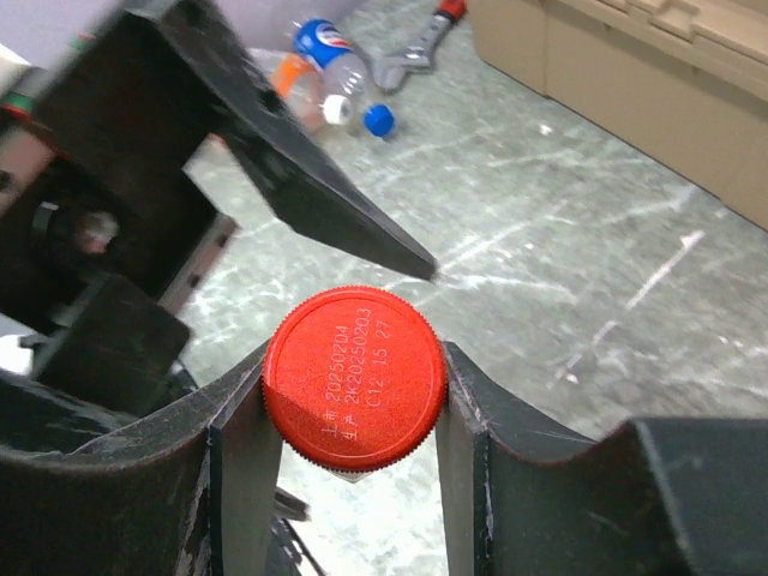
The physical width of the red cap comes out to 0.038 m.
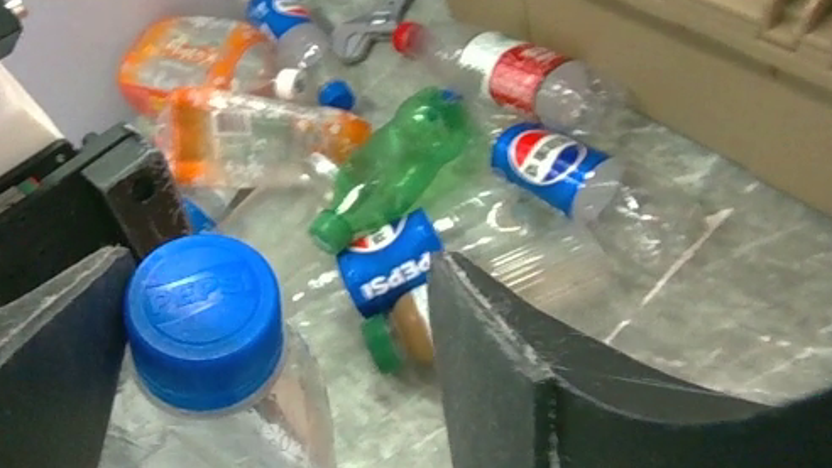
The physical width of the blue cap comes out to 0.027 m.
